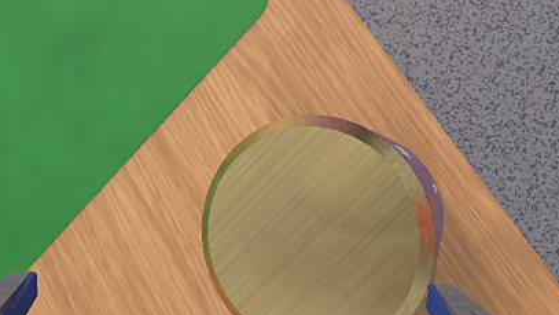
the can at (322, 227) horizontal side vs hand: Right.
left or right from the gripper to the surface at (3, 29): Left.
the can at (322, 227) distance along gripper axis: 6 centimeters.
